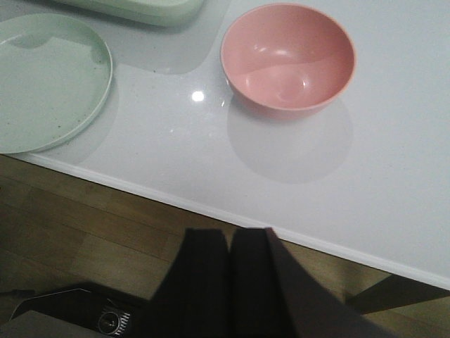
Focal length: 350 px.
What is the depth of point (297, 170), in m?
0.359
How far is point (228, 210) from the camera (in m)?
0.343
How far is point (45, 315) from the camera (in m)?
0.848
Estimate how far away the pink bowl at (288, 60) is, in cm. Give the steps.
Actual size ≈ 13.1 cm
Edges: (226, 76), (351, 41)
Size in pixels = √((351 − 226)² + (76 − 41)²) = 130 px
Depth = focal length × actual size / size in pixels = 350 × 13.1 / 130 = 35.3 cm
